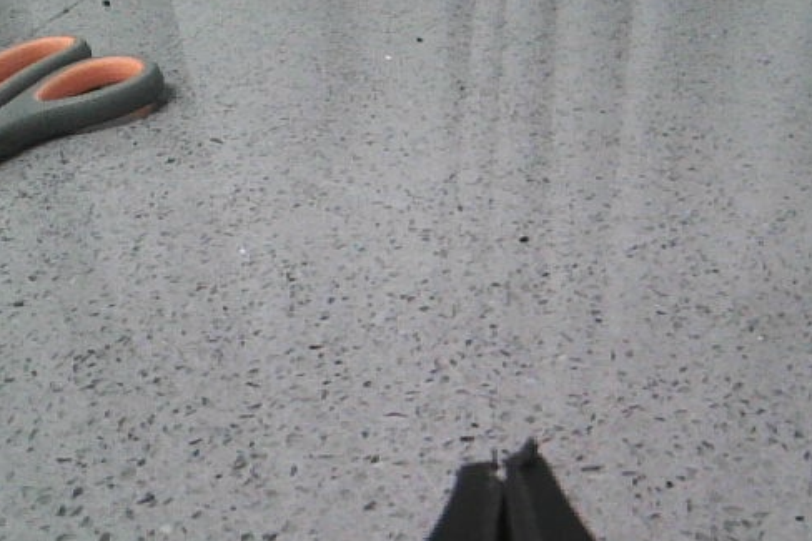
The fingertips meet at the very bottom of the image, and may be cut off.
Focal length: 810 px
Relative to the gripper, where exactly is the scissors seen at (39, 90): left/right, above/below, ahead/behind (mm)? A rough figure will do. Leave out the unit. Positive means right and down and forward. (-175, -35, +222)
